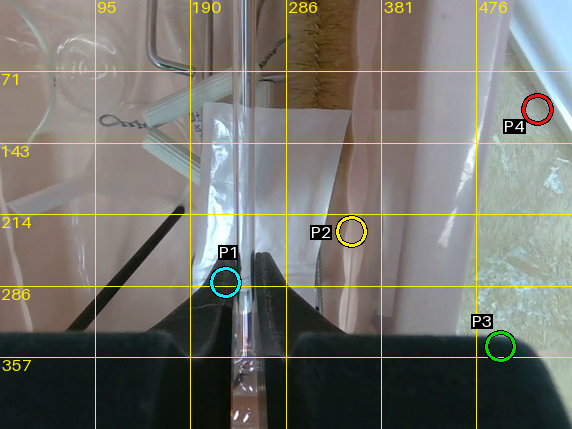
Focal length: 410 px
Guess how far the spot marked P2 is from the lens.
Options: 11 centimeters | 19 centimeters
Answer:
19 centimeters
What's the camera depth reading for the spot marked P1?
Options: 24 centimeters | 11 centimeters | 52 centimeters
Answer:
11 centimeters
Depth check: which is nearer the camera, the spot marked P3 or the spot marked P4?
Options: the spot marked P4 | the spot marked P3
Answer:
the spot marked P3
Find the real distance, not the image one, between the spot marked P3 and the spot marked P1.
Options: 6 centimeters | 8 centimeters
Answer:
8 centimeters
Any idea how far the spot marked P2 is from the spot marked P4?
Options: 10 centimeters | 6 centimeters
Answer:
10 centimeters
